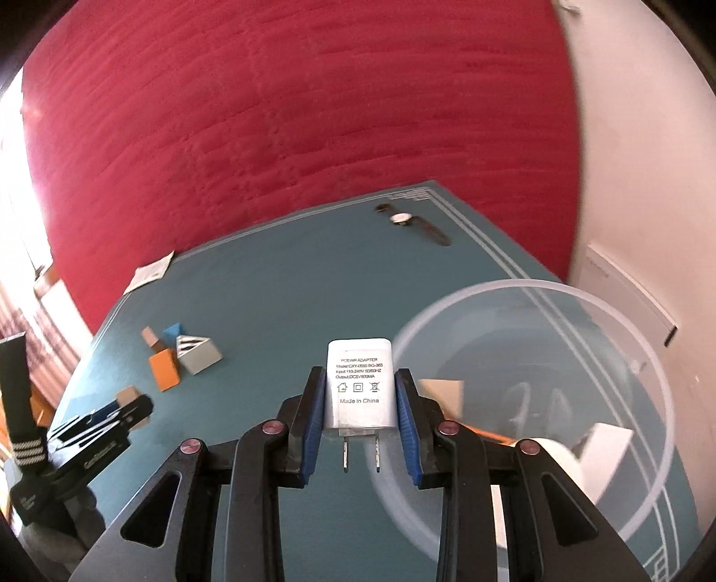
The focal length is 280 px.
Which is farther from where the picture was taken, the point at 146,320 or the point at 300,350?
the point at 146,320

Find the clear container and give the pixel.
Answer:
(528, 287)

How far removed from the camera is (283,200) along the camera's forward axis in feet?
1.78

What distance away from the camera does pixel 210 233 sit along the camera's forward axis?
1.827 feet

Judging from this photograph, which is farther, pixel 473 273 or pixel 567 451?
pixel 473 273

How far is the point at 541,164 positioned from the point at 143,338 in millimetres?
910

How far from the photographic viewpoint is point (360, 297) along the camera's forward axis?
29.4 cm

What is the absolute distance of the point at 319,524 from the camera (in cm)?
13.1

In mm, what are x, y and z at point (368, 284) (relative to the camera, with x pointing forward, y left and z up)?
(310, -12, 22)

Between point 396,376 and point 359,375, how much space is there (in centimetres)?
1.6

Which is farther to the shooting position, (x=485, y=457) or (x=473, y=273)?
(x=473, y=273)

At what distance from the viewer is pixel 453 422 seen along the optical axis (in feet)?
0.26

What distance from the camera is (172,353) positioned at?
26.3cm

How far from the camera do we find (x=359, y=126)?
1.540 feet

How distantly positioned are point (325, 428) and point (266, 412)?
13.3cm

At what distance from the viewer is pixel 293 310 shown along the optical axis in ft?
0.99

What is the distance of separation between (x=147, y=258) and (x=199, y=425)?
58.3 cm

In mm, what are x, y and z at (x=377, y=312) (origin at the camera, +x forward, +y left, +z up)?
(272, -18, -8)

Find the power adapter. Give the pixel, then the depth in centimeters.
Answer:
[360, 384], 10.7 centimeters
